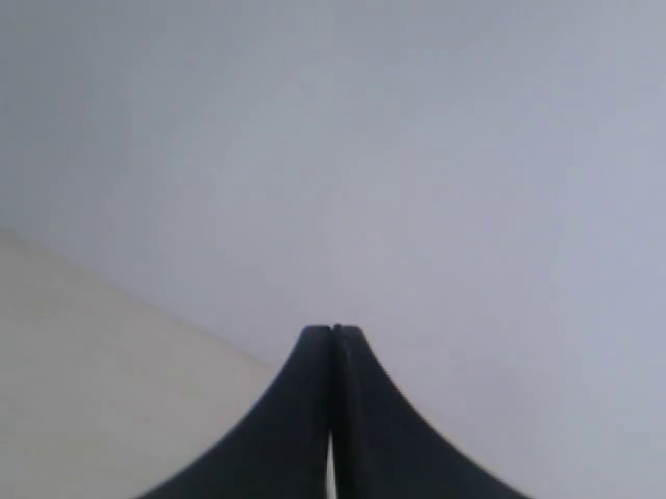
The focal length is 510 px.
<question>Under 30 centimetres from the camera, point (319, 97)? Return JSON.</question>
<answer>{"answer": false}</answer>
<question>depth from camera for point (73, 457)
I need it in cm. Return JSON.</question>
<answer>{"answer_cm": 40.4}</answer>
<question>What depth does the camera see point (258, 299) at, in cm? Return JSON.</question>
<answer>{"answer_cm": 66.7}</answer>
